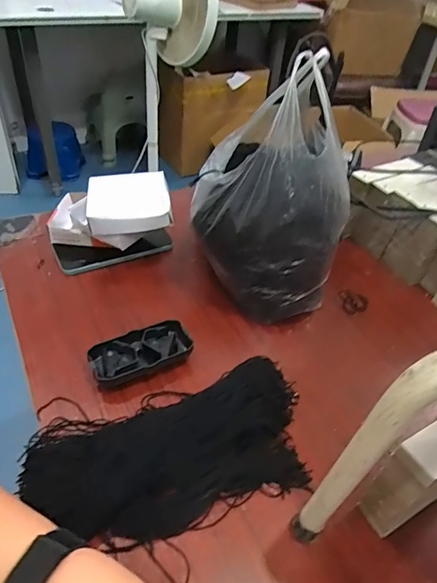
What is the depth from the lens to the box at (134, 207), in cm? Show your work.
Edges: (86, 203), (170, 203)
True size across the view: about 11.3 cm
Apparent size = 170 - 86 = 84 px
Focal length: about 450 px
Depth = focal length * true size / apparent size = 450 * 11.3 / 84 = 60.5 cm
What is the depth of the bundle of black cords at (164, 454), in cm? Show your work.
Edges: (18, 492), (298, 401)
True size across the view: about 27.3 cm
Apparent size = sqrt((298 - 18)^2 + (492 - 401)^2) = 294 px
Depth = focal length * true size / apparent size = 450 * 27.3 / 294 = 41.8 cm
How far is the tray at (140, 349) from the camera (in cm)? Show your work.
Edges: (91, 370), (188, 335)
True size across the view: about 11.3 cm
Apparent size = sqrt((188 - 91)^2 + (370 - 335)^2) = 103 px
Depth = focal length * true size / apparent size = 450 * 11.3 / 103 = 49.4 cm
